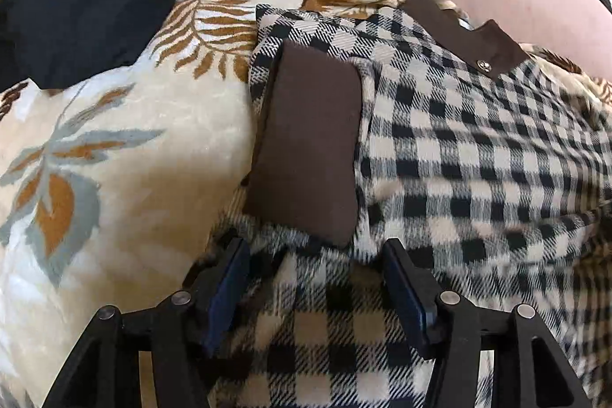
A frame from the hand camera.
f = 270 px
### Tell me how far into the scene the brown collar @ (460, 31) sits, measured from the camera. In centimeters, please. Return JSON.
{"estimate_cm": 25.8}

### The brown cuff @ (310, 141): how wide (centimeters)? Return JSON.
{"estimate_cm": 4.8}

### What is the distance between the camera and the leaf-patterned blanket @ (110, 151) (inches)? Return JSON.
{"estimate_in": 5.0}

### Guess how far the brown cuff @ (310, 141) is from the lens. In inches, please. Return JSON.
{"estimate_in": 5.0}

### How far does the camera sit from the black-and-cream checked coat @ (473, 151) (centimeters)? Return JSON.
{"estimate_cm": 15.2}

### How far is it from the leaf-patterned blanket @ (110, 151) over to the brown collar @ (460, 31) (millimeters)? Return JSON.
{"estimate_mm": 353}

